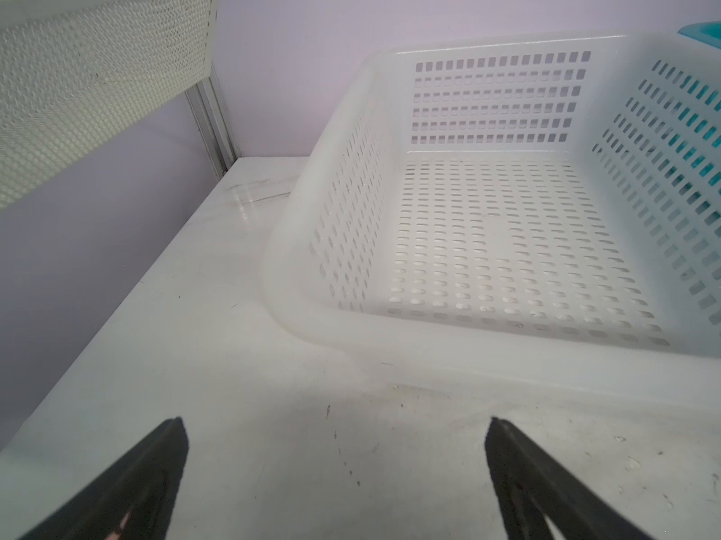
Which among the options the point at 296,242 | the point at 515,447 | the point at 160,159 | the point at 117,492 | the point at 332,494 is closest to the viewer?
the point at 117,492

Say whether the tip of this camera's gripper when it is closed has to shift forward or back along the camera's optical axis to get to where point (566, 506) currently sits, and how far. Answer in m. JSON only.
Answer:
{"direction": "back", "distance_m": 0.026}

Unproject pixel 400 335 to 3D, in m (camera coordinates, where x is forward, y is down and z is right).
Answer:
(0.096, 0.019, 0.012)

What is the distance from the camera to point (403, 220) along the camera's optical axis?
0.971ft

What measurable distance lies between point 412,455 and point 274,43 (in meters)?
0.422

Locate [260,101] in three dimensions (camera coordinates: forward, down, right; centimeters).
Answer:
(40.7, -21.8, -13.9)

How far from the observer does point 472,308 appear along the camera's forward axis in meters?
0.223

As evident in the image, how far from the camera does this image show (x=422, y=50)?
0.326m

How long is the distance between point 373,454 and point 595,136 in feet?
1.161

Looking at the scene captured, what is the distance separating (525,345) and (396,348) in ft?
0.120

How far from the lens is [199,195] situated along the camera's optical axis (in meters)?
0.403

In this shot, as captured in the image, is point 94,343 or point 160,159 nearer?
point 94,343

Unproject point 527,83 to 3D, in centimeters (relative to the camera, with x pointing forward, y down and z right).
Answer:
(32.5, -18.0, 17.0)

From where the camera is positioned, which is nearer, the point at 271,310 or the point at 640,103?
the point at 271,310

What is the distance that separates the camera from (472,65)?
325 mm

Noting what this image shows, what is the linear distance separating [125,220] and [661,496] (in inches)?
17.05

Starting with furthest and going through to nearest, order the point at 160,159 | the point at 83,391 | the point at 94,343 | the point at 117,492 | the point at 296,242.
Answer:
the point at 160,159, the point at 94,343, the point at 83,391, the point at 296,242, the point at 117,492

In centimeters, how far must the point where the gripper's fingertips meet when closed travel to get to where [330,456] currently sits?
8.8

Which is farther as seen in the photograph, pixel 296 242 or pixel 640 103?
pixel 640 103

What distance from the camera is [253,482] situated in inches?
6.36

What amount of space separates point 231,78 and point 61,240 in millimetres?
279

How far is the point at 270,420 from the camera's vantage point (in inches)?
7.19

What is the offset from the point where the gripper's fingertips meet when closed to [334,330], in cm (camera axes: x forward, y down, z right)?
(0.6, -3.1, -0.1)

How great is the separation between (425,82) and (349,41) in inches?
3.98

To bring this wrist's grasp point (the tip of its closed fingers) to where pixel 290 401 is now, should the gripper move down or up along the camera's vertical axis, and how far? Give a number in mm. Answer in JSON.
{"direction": "down", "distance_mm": 28}

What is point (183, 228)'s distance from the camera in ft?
1.055

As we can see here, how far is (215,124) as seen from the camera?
41.3 cm
